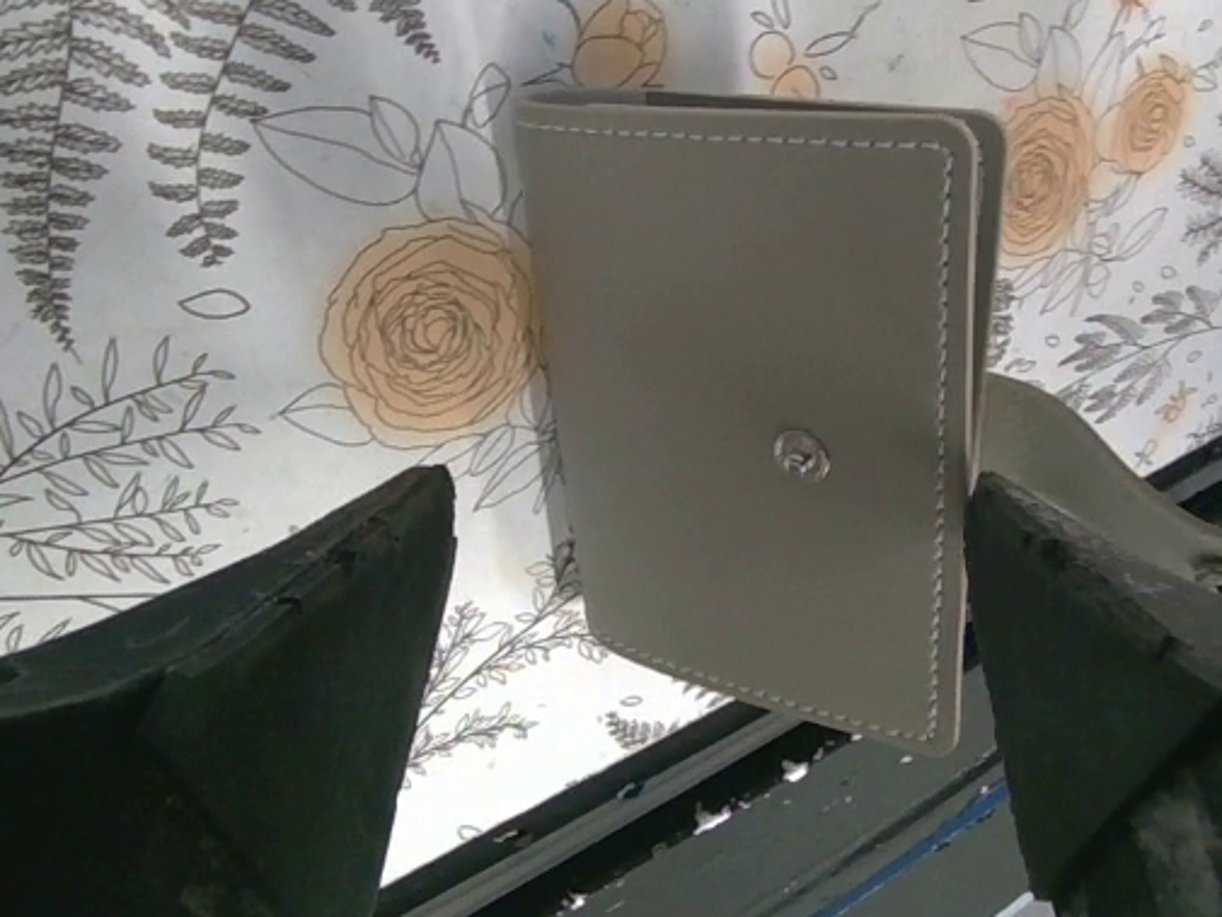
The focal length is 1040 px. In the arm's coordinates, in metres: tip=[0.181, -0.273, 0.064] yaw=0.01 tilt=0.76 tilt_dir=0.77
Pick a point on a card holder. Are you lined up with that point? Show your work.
Card holder: at (765, 231)
Spot straight below the gripper: (575, 402)
Gap right in the image: about 0.014 m
Gap up in the image: about 0.035 m
Image right, in the arm's axes = (cos(yaw), sin(yaw)) = (cos(0.01), sin(0.01)) = (1.000, 0.010)
Image up, in the arm's axes = (-sin(yaw), cos(yaw)) = (-0.010, 1.000)
Move = gap right * image right + gap up * image up = 0.014 * (1.000, 0.010) + 0.035 * (-0.010, 1.000) = (0.014, 0.035) m
New position = tip + move = (0.181, -0.273) + (0.014, 0.035) = (0.195, -0.238) m
Length of the move = sqrt(0.014^2 + 0.035^2) = 0.038 m
Lined up (within 0.02 m)? 0.038 >= 0.02, so no
